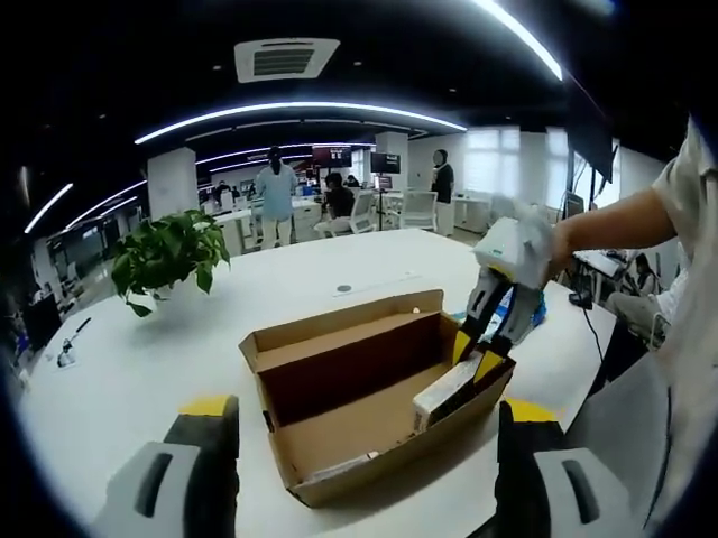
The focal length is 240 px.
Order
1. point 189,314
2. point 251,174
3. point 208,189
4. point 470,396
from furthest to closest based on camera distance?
point 251,174 → point 208,189 → point 189,314 → point 470,396

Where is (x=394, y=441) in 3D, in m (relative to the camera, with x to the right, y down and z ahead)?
(0.031, 0.188, 0.256)

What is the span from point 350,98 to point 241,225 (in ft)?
9.494

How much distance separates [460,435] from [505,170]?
5.063 metres

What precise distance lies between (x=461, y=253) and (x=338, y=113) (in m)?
4.727

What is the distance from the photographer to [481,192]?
431.9 centimetres

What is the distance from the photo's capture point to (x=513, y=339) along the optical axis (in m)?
0.222

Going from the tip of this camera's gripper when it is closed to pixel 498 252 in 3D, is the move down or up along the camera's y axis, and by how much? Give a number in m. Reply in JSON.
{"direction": "up", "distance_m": 0.086}

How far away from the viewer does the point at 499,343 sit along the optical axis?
23.2cm

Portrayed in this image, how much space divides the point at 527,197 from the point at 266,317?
4785 millimetres

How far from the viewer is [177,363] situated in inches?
14.03

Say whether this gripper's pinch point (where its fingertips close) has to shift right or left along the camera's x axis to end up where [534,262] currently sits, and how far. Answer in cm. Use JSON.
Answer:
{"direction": "right", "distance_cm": 15.4}

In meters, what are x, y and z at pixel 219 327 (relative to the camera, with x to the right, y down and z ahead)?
(-0.361, 0.085, 0.480)

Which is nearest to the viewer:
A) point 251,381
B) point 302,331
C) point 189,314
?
point 251,381

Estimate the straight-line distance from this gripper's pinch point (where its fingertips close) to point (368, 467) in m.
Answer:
0.120

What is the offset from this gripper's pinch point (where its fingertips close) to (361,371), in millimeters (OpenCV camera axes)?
(-9, 64, 203)

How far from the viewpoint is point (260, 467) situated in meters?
0.210

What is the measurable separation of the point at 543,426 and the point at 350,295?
0.568 m

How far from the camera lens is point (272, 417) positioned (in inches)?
8.44

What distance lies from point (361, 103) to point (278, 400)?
4.613 metres

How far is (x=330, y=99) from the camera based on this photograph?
3.004 metres

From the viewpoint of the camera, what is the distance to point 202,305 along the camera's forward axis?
1.889 ft

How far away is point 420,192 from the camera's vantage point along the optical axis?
2661mm

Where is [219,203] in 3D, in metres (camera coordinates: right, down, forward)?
(-3.395, -2.005, 4.267)

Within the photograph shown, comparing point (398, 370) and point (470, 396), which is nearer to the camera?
point (470, 396)

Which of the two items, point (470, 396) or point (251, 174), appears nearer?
point (470, 396)
